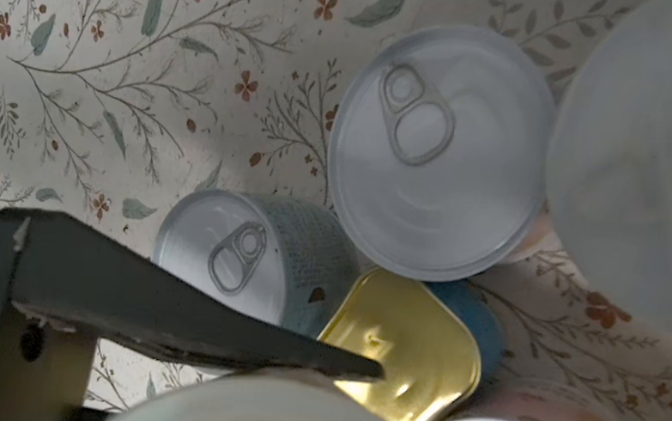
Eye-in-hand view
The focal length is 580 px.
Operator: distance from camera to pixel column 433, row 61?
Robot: 19.7 cm
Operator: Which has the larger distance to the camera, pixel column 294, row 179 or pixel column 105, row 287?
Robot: Pixel column 294, row 179
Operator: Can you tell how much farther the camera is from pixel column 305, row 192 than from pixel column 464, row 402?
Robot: 8.8 cm
